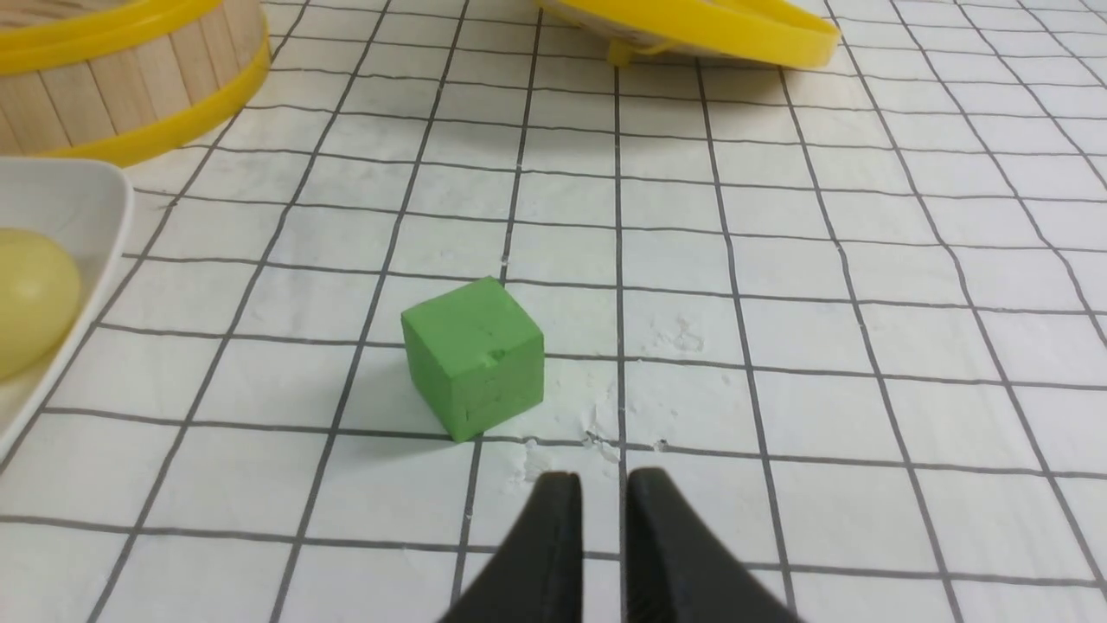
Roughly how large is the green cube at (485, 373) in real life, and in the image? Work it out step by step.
True size ≈ 4.7 cm
Edge pixels: (444, 294), (509, 418)
Apparent size = sqrt((509 - 444)^2 + (418 - 294)^2) = 140 px
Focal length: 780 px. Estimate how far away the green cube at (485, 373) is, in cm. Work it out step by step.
Depth = focal length * true size / apparent size = 780 * 4.7 / 140 = 26.2 cm
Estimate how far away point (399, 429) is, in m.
0.26
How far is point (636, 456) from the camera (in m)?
0.26
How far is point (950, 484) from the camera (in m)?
0.26
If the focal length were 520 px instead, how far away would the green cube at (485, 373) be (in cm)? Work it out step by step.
Depth = focal length * true size / apparent size = 520 * 4.7 / 140 = 17.5 cm
